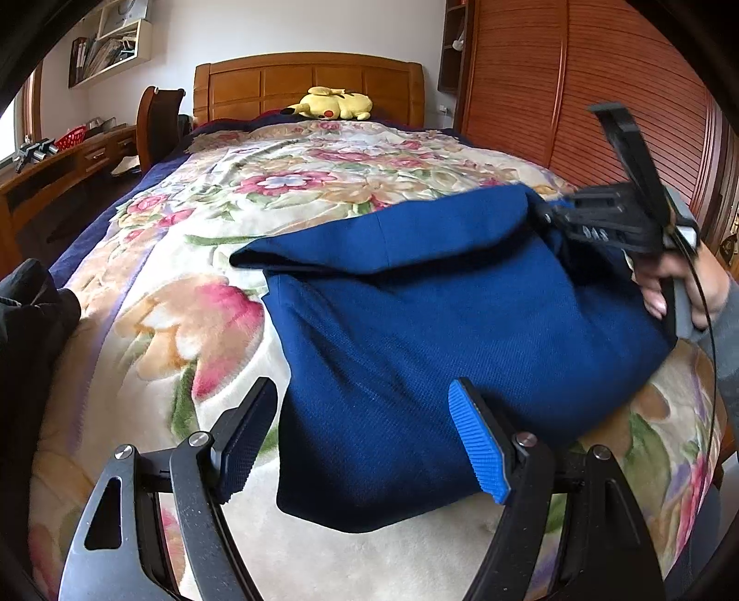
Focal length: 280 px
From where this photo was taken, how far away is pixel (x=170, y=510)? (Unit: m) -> I'd say 0.098m.
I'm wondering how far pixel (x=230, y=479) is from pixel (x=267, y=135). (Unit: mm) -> approx 1358mm
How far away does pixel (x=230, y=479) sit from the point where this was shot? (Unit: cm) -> It's roughly 6.4cm from the lens.
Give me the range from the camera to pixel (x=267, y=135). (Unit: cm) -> 106.1cm from the camera.
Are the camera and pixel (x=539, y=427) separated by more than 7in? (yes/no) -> no
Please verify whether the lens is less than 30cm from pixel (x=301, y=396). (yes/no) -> yes
